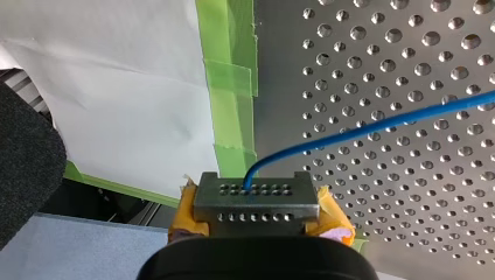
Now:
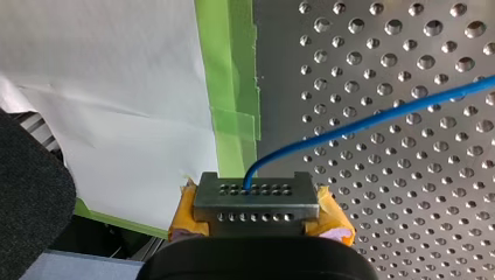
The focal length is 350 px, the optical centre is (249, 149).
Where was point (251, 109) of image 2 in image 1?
[248, 61]
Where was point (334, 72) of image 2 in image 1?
[339, 18]
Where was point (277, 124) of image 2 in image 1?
[275, 78]
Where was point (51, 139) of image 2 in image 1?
[39, 99]
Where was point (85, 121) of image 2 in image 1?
[73, 78]
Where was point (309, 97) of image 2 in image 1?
[312, 46]
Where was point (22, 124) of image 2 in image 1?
[7, 82]
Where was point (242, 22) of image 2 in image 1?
out of view
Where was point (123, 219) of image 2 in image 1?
[115, 183]
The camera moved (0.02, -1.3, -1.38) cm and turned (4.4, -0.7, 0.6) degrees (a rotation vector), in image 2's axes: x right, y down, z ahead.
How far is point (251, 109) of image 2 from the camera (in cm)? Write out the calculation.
Match in image 1: (248, 61)
Lens distortion: small
With the camera's turn undone = (248, 61) rotated by (-4.4, 0.7, -0.6) degrees = (251, 89)
Parallax in y = 89 - 109 = -20 px
Pixels from centre = 89 - 149 = -60 px
Depth = (focal length · move down - pixels from centre · move ahead) / parallax = (350 · (-1.3) - (-60) · (-1.38)) / (-20) = (-455 - 82.8) / (-20) = -537.8 / (-20) = 26.9 cm
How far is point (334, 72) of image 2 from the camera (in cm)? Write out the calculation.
Match in image 1: (339, 18)
Lens distortion: small
With the camera's turn undone = (339, 18) rotated by (-4.4, 0.7, -0.6) degrees = (340, 47)
Parallax in y = 47 - 72 = -25 px
Pixels from centre = 47 - 149 = -102 px
Depth = (focal length · move down - pixels from centre · move ahead) / parallax = (350 · (-1.3) - (-102) · (-1.38)) / (-25) = (-455 - 140.76) / (-25) = -595.76 / (-25) = 23.8 cm
